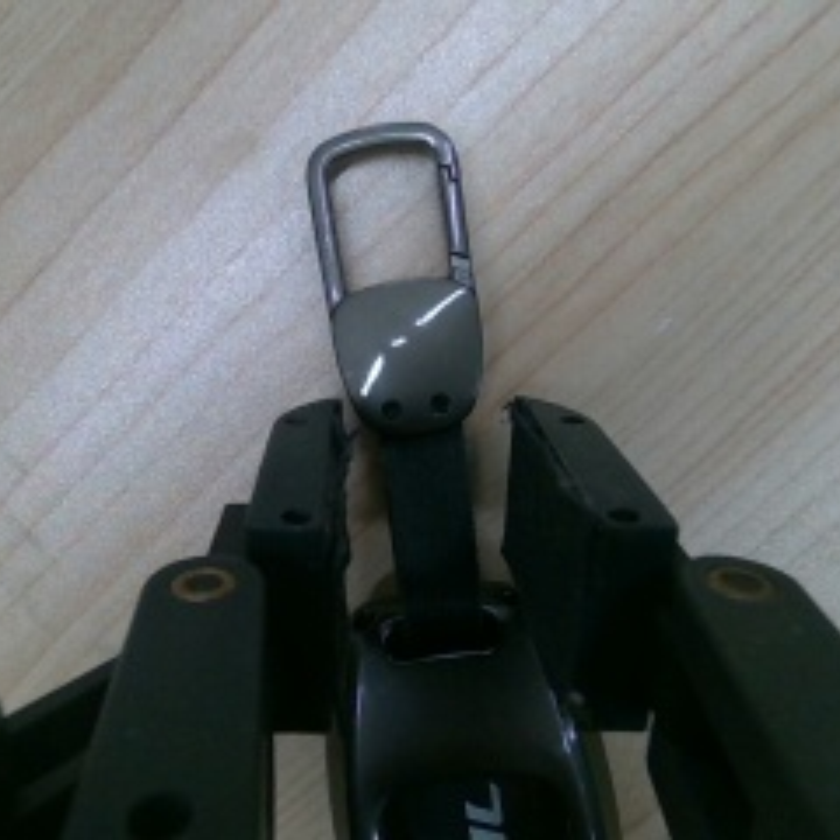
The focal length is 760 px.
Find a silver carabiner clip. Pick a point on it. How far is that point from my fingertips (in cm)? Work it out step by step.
Where the fingertips would meet: at (415, 470), depth ≈ 11.4 cm
Silver carabiner clip: at (407, 334), depth ≈ 9.0 cm
Ahead = object depth - fingertip depth = 9.0 - 11.4 = -2.4 cm
Right of the fingertips ≈ -0.3 cm
Down from the fingertips ≈ -1.8 cm
Straight-line distance = √(ahead² + right² + down²) = √((-2.4)² + (-0.3)² + (-1.8)²) = 3.0 cm
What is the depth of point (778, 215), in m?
0.109
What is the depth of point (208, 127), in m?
0.112
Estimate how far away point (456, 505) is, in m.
0.091
